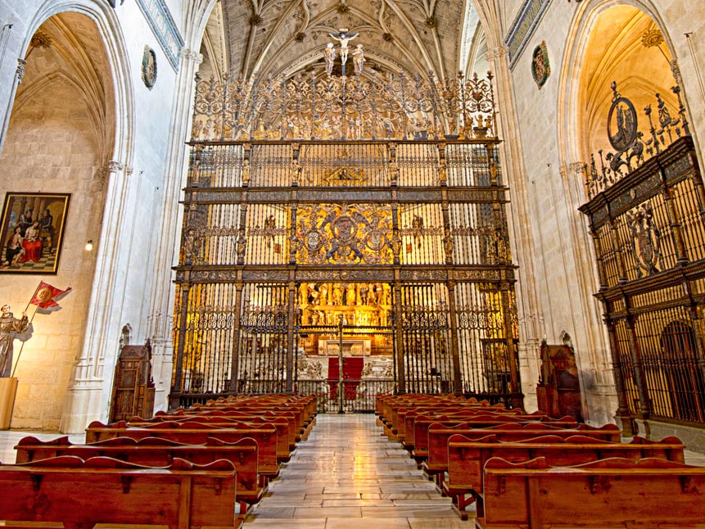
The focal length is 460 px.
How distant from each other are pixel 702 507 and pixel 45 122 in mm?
14625

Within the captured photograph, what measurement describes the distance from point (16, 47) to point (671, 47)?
9.74 m

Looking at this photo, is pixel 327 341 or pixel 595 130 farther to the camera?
pixel 327 341

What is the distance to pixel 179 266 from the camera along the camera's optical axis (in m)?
12.6

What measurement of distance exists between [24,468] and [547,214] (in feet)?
37.7

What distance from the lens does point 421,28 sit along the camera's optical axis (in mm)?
20997

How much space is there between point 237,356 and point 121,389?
286cm

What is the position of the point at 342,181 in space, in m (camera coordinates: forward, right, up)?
(14.25, -0.30, 2.58)

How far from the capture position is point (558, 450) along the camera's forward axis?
351cm

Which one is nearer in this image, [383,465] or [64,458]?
[64,458]

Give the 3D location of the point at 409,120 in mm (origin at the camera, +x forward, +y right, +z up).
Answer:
(15148, 1888, 4739)

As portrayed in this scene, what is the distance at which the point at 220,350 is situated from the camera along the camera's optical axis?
11791 mm

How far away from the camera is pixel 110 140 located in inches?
425

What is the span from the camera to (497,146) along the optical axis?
47.1 ft

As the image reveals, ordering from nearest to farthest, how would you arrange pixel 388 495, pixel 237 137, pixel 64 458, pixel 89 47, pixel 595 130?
1. pixel 64 458
2. pixel 388 495
3. pixel 89 47
4. pixel 595 130
5. pixel 237 137

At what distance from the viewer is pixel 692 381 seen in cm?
716

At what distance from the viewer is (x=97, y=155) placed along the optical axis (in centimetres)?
1182

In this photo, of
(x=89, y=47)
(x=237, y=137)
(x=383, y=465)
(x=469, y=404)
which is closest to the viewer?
(x=383, y=465)

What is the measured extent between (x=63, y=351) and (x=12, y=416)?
1.64 meters

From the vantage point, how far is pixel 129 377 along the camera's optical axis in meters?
10.2

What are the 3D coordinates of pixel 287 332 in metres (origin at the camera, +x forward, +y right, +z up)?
(12.46, -1.74, -1.81)

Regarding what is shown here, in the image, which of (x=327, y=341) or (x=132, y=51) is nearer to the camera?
(x=132, y=51)

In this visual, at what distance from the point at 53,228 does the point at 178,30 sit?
6.98 metres
